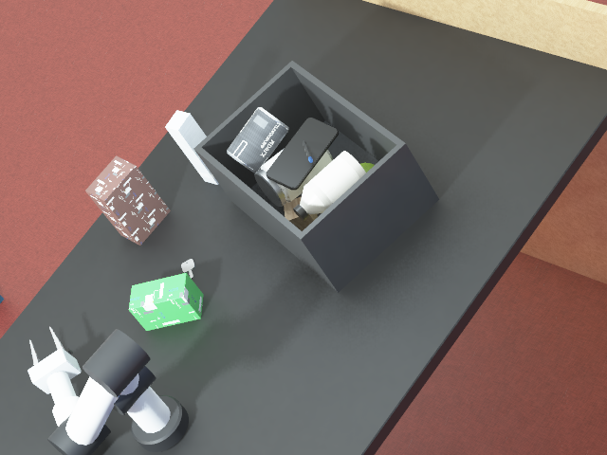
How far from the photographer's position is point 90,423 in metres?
3.463

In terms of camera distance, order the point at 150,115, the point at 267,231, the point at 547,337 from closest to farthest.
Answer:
the point at 267,231
the point at 547,337
the point at 150,115

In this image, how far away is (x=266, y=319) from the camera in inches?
142.98

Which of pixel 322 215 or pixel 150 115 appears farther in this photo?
pixel 150 115

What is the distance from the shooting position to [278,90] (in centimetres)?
378.1

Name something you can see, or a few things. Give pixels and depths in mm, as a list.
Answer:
- phone (296,156): 3670 mm

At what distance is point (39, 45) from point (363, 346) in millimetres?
2738

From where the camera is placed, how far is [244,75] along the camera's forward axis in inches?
160.61

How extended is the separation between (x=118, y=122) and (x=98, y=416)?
223.2 centimetres

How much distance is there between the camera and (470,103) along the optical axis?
374.9 centimetres

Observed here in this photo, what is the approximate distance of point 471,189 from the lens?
3.614 m

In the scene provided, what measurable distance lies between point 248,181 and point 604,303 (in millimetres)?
1041

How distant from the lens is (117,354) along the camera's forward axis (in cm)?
329.3

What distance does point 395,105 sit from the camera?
3.834 meters

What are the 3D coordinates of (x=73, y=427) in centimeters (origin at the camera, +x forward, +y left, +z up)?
(350.5, 41.5, -36.1)

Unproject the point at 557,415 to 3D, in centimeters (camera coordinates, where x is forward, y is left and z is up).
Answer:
(432.4, -56.5, -41.9)

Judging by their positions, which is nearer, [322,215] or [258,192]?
[322,215]

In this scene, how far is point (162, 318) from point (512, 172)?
721mm
